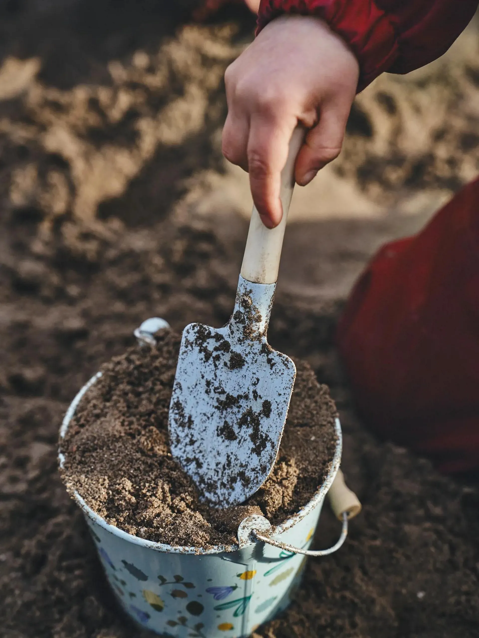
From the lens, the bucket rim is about 330 mm away.
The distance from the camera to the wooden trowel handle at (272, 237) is 344 mm.
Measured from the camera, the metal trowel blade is 376 mm away.
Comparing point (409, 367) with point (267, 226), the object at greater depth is point (409, 367).
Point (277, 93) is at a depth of 311 mm.
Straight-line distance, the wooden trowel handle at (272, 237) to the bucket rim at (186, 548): 145 mm.
